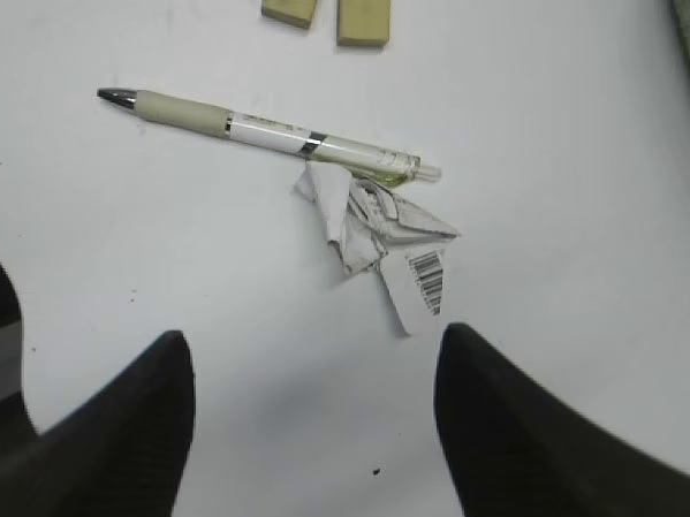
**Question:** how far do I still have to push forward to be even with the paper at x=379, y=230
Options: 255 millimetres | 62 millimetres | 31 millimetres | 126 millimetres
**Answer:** 126 millimetres

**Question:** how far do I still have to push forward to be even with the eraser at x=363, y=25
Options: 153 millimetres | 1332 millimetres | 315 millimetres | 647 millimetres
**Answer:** 153 millimetres

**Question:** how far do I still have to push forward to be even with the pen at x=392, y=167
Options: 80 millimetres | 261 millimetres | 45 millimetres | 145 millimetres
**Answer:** 145 millimetres

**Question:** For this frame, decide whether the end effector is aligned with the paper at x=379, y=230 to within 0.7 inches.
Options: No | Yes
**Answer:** No

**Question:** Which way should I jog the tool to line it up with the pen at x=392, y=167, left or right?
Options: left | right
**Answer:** right

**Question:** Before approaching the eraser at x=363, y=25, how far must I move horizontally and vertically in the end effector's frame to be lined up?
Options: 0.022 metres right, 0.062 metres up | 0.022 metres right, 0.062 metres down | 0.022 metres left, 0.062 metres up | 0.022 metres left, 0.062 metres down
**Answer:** 0.022 metres right, 0.062 metres up

